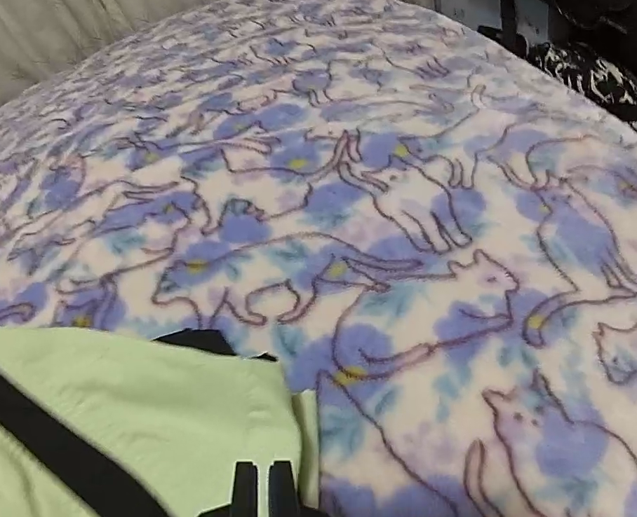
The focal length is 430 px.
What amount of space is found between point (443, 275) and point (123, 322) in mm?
203

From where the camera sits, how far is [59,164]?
0.436m

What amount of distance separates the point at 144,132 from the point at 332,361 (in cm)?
35.5

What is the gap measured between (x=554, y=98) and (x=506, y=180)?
168mm

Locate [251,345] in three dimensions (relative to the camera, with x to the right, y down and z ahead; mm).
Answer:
(-37, 49, 234)

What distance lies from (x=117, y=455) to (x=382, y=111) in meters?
0.354

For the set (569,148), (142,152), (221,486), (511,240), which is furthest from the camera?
(142,152)

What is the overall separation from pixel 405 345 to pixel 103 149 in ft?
1.296

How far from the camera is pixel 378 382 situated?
8.08 inches

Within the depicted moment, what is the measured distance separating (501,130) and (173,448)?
34.6 cm

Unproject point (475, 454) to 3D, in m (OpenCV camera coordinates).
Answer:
(0.073, 0.083, 0.168)

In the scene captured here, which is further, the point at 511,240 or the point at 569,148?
the point at 569,148

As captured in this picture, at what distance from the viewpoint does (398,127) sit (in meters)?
0.363

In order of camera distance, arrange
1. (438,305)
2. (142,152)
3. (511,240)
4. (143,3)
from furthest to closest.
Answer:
(143,3) → (142,152) → (511,240) → (438,305)

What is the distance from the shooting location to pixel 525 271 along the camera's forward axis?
0.237 metres

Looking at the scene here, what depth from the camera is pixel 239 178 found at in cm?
34.3

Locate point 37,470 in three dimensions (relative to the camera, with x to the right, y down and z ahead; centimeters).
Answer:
(-13.3, 9.5, 15.3)

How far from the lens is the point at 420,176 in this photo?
0.314 metres

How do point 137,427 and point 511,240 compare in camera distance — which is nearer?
point 137,427

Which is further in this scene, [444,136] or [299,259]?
[444,136]

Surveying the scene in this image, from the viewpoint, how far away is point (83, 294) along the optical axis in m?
0.281

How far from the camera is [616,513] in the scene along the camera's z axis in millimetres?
132

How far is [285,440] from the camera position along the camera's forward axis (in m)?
0.159
